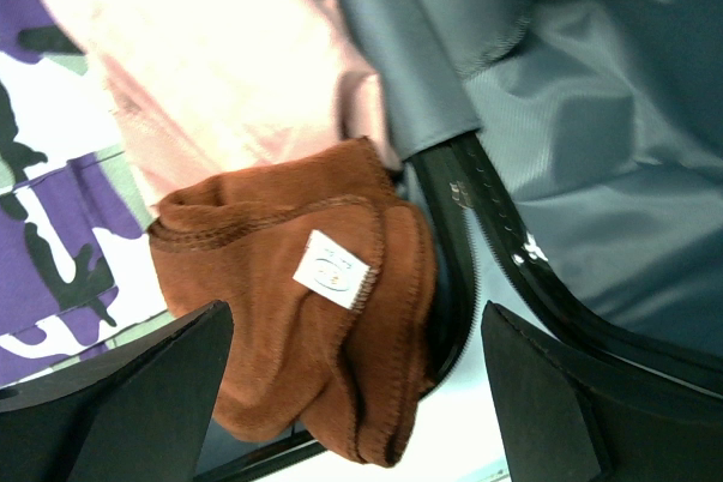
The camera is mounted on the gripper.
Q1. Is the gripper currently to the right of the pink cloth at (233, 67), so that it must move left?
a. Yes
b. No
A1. a

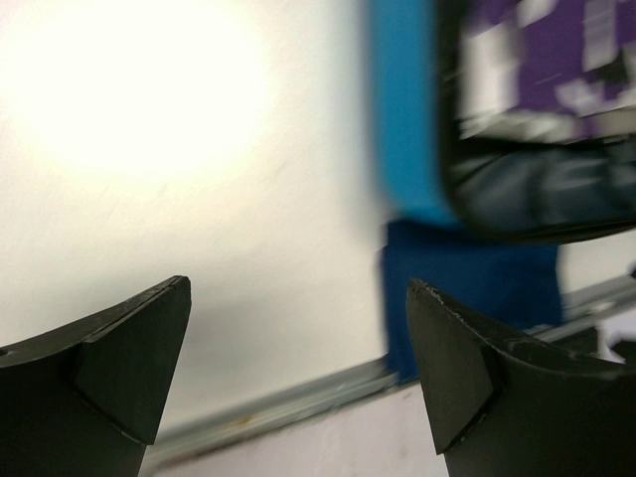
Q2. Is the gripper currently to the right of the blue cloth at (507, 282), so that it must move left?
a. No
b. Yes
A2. a

